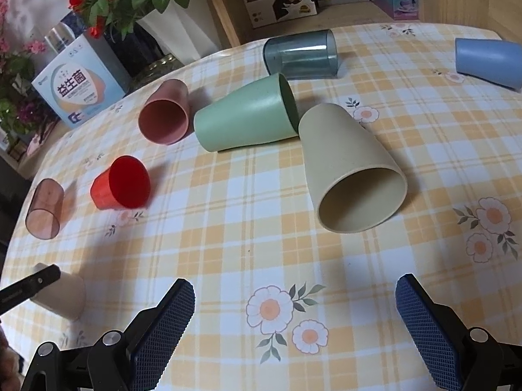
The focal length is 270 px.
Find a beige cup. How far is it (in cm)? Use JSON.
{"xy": [356, 182], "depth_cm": 22.8}
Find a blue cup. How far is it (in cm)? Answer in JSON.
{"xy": [497, 62], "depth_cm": 24.1}
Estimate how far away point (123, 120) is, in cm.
44.3
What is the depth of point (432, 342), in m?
0.074
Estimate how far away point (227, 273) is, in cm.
22.6
